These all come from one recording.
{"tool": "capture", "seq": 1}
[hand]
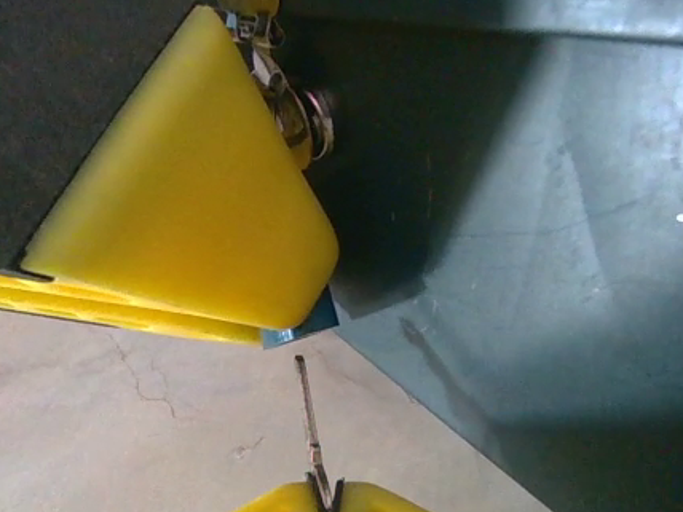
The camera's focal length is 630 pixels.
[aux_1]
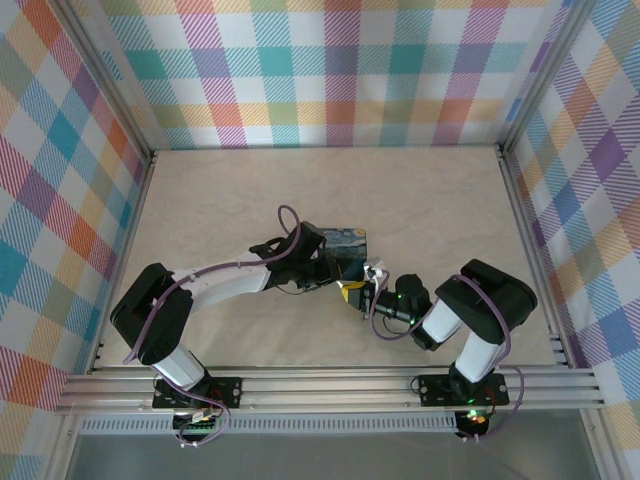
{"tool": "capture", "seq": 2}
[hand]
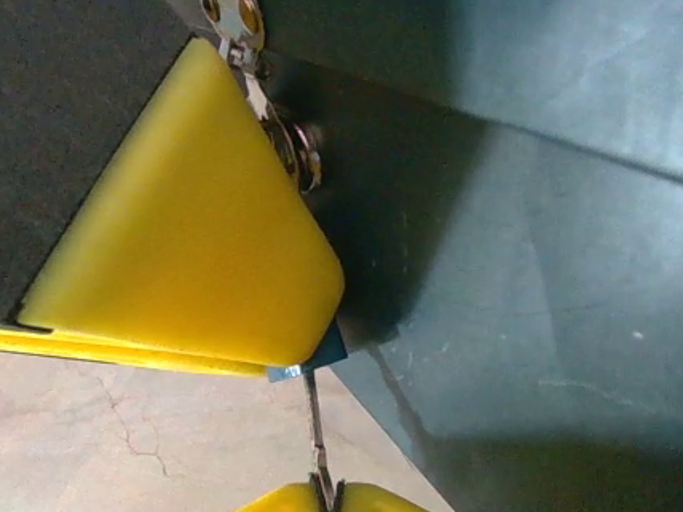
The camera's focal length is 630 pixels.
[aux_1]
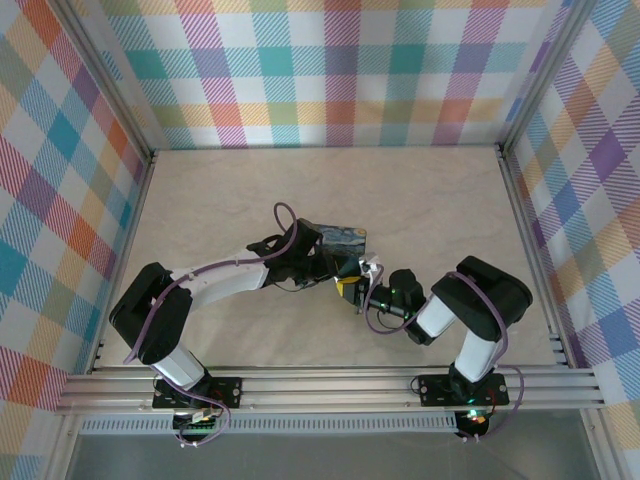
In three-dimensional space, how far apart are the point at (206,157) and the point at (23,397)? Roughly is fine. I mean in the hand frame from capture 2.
About 26 centimetres
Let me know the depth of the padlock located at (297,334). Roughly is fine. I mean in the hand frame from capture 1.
About 10 centimetres
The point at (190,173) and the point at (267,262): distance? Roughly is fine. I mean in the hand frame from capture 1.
About 2 centimetres
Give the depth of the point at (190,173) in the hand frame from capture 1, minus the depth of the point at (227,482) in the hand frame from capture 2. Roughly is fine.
-11 centimetres
